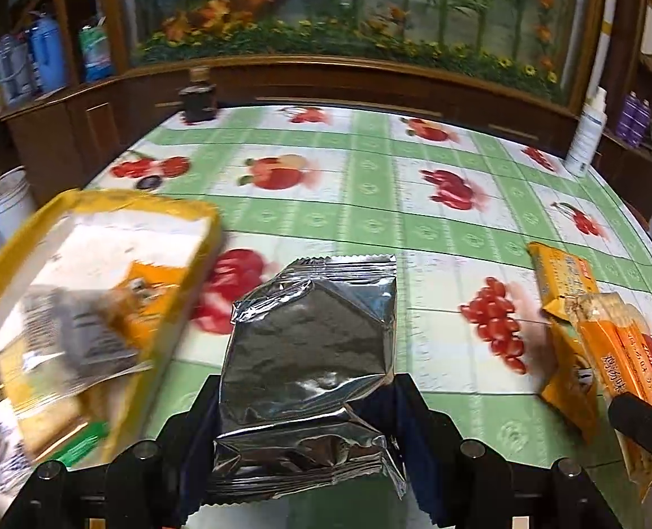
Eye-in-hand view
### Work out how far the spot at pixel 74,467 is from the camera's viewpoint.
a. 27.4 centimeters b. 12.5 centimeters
b. 12.5 centimeters

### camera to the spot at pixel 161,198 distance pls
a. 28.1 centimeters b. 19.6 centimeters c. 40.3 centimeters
a. 28.1 centimeters

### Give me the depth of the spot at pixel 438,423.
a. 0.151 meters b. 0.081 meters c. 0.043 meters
b. 0.081 meters

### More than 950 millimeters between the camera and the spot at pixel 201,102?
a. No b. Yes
a. No

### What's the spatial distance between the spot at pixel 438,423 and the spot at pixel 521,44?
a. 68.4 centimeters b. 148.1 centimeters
b. 148.1 centimeters

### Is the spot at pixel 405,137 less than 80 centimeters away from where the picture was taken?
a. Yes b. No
a. Yes

